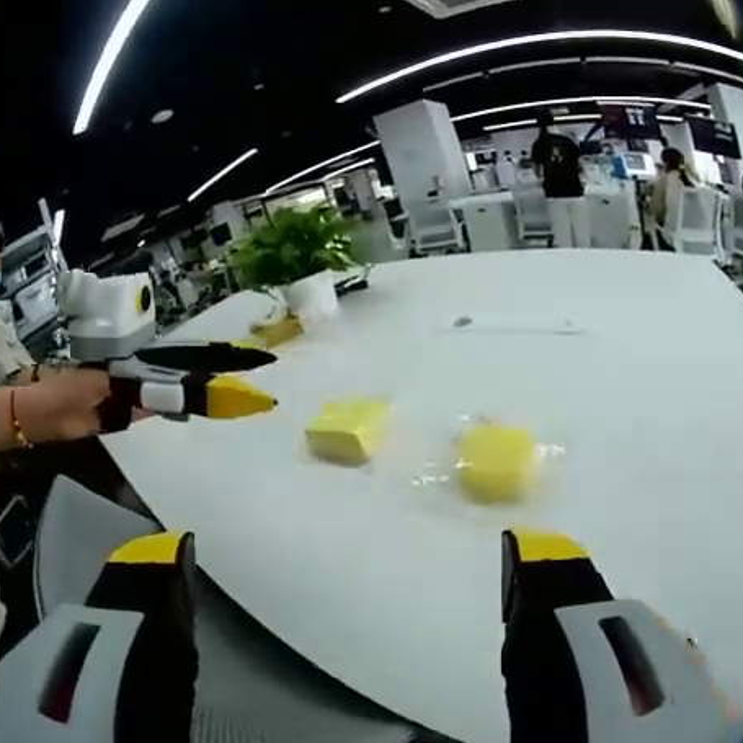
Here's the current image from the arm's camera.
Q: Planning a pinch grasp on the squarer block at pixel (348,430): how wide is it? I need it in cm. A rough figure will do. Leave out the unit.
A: 10
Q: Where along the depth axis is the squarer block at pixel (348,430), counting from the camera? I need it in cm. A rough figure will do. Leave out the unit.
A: 40
